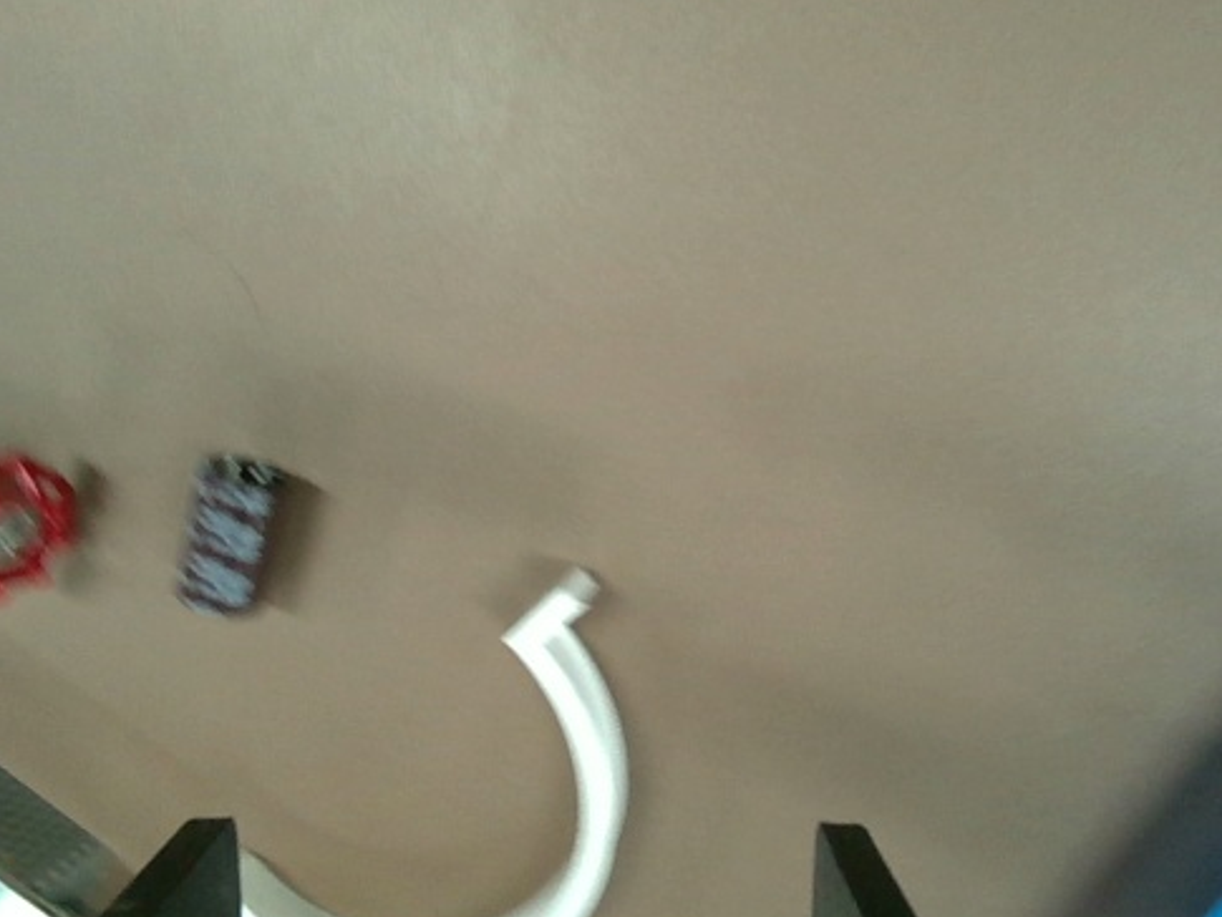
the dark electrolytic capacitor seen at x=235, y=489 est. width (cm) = 2.5
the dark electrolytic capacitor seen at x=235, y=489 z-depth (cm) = 30.1
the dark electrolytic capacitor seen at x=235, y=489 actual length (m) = 0.050
